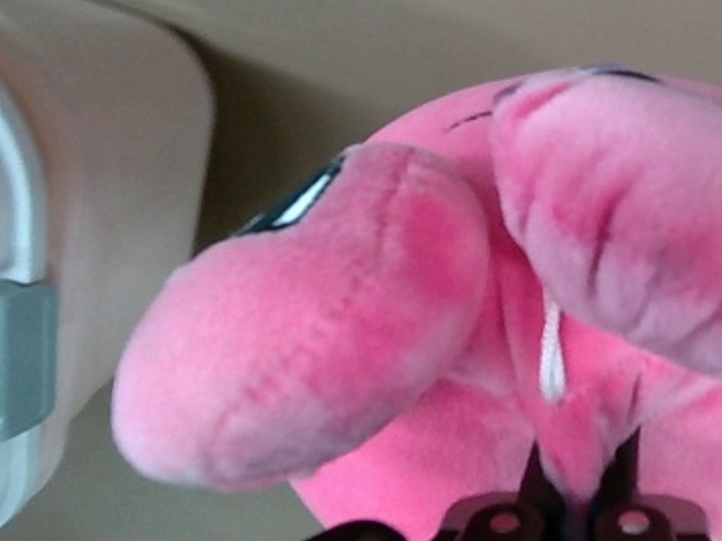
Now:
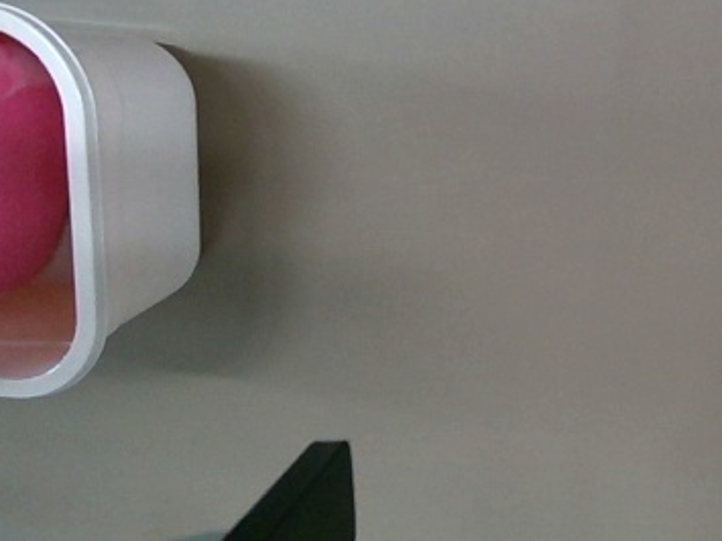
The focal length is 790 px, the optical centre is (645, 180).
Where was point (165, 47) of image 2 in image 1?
[181, 31]
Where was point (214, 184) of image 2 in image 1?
[217, 216]
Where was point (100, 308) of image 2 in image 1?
[57, 433]
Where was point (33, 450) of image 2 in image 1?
out of view
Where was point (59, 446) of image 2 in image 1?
out of view
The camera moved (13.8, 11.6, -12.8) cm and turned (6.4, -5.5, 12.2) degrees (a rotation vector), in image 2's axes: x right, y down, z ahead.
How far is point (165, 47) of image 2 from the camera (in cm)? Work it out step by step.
Same point in image 1: (181, 31)
Lens distortion: small
With the camera's turn undone = (181, 31) rotated by (-6.4, 5.5, -12.2) degrees = (270, 213)
Parallax in y = 213 - 47 = 166 px
Pixels from centre = 213 - 180 = 33 px
Depth = (focal length * move down - pixels from centre * move ahead) / parallax = (790 * 11.6 - 33 * (-12.8)) / 166 = (9164 - (-422.4)) / 166 = 9586.4 / 166 = 57.7 cm
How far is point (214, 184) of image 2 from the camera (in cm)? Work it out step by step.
Same point in image 1: (217, 216)
Lens distortion: small
With the camera's turn undone = (217, 216) rotated by (-6.4, 5.5, -12.2) degrees = (329, 381)
Parallax in y = 381 - 184 = 197 px
Pixels from centre = 381 - 180 = 201 px
Depth = (focal length * move down - pixels from centre * move ahead) / parallax = (790 * 11.6 - 201 * (-12.8)) / 197 = (9164 - (-2572.8)) / 197 = 11736.8 / 197 = 59.6 cm
